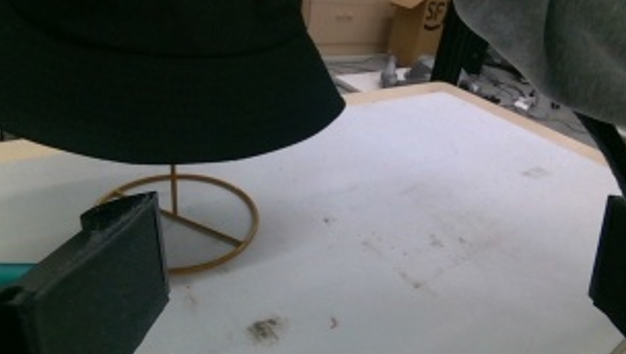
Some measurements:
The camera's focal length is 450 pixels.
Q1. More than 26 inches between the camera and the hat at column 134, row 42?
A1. No.

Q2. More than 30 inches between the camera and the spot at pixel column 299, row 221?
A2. No.

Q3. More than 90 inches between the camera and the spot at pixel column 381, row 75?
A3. Yes.

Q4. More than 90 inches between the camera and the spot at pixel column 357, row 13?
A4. Yes.

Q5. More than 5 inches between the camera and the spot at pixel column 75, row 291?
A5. No.

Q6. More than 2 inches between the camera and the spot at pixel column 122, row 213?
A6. Yes.

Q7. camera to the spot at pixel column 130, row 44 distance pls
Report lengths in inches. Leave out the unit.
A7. 11.3

